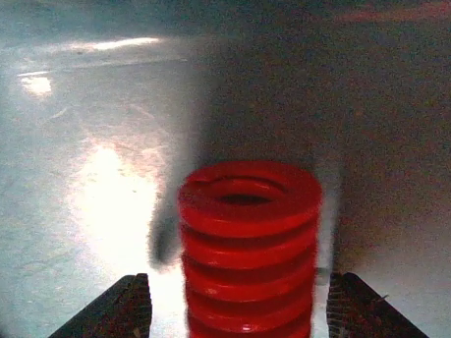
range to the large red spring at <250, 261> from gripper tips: 2.6 cm
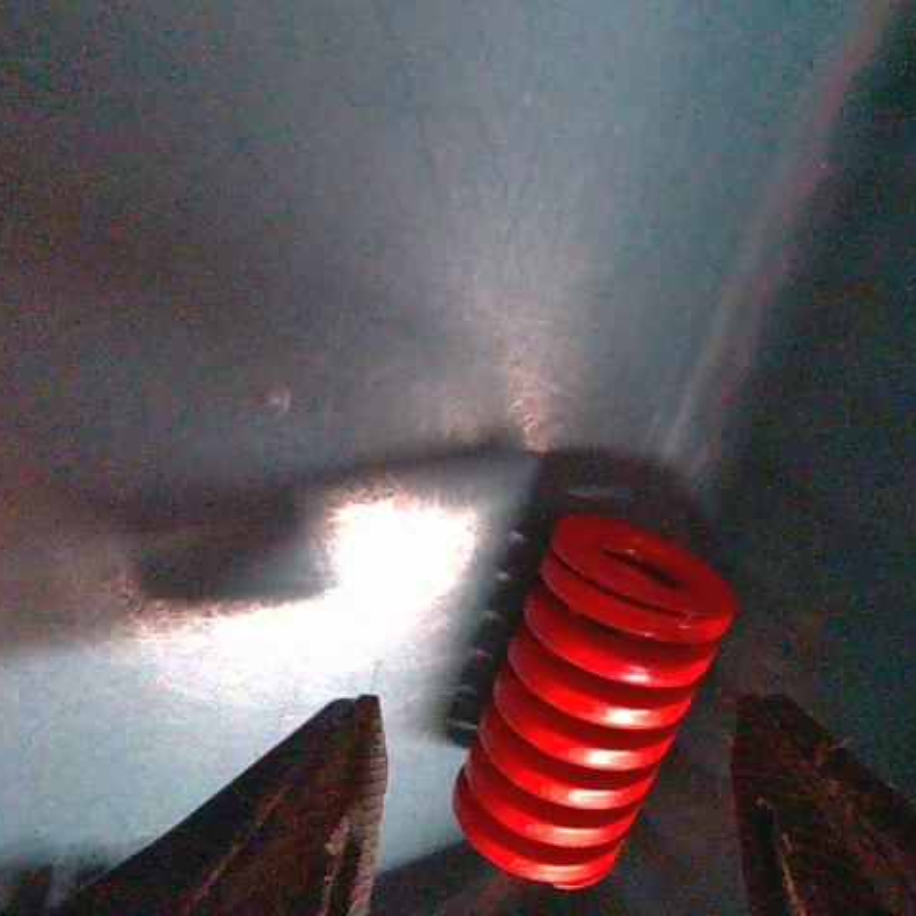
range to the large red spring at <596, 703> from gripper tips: 1.0 cm
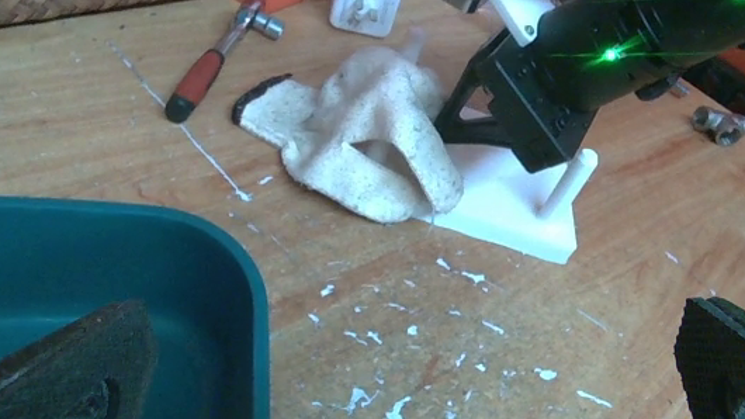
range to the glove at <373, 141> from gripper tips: 22.6 cm
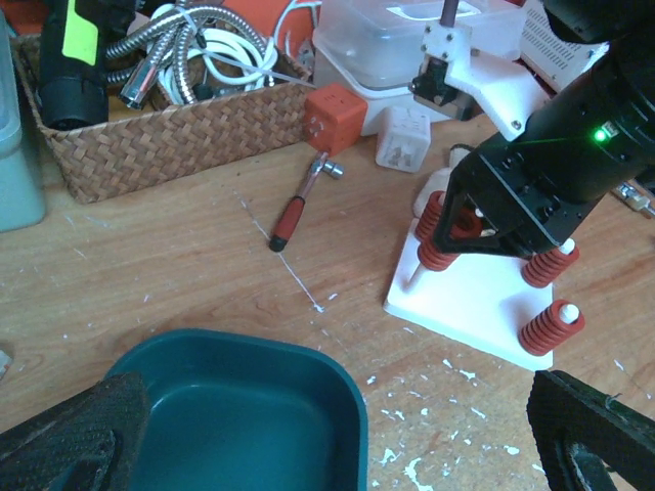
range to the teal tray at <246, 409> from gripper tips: 23.1 cm
